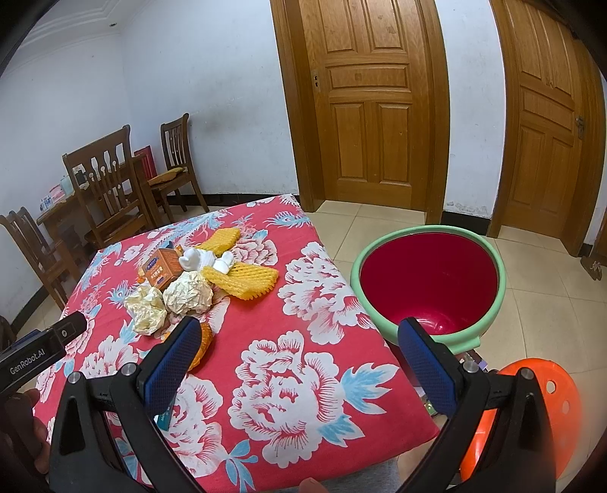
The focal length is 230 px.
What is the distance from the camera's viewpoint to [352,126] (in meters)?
1.389

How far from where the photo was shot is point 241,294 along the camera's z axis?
250 mm

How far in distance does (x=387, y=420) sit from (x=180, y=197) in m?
2.394

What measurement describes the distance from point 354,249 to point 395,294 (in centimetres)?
80.8

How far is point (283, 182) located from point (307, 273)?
145.1 cm

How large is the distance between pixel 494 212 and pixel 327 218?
3.753ft

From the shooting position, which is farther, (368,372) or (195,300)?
(195,300)

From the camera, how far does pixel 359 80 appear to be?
1.176 metres

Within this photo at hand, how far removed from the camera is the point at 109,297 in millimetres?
319

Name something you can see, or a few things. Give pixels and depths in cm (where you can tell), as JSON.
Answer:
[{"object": "orange stool", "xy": [561, 416]}, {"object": "bin", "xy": [429, 283], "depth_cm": 44.6}]

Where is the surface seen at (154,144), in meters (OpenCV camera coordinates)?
(-1.534, -1.122, 1.899)

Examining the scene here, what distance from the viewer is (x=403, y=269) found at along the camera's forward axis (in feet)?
1.443

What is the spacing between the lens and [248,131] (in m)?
1.501

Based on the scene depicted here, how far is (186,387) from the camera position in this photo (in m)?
0.190

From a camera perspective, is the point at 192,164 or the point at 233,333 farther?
the point at 192,164

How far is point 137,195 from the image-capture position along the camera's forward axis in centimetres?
107.3

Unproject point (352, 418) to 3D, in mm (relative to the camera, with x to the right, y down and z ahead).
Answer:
(43, 140, 156)

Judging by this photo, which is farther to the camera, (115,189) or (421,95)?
(421,95)
